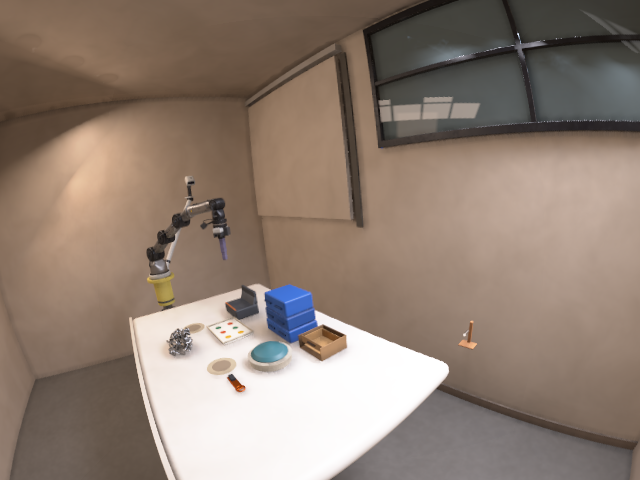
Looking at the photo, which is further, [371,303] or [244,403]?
[371,303]

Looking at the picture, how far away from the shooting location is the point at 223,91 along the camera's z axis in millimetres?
2336

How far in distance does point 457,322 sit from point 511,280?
0.404m

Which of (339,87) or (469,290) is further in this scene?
(339,87)

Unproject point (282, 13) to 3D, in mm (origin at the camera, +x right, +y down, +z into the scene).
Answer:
(-207, -1248, 1218)

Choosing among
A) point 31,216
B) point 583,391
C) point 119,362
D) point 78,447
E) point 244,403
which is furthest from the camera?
point 119,362

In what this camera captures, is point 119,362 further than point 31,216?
Yes

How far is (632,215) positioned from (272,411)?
57.61 inches

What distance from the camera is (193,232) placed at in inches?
97.49

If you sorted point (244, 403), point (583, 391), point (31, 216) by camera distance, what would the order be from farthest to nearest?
point (31, 216)
point (583, 391)
point (244, 403)

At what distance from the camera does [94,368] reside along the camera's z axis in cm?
182.6

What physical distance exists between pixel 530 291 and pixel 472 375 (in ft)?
2.036

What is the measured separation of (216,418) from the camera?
2.102 ft

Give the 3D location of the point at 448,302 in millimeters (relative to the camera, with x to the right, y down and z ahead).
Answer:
(702, 341, 1427)

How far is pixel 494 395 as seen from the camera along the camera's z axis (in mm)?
1234

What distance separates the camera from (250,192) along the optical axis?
2.810m

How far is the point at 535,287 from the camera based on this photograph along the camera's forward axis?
3.380ft

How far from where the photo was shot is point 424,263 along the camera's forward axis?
1513 mm

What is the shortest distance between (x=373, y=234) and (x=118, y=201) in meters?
2.090

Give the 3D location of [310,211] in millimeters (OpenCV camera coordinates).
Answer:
(-73, -218, 2172)

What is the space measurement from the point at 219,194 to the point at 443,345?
7.487 feet

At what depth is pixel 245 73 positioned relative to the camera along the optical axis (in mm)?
2013

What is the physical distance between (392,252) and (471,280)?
1.713ft
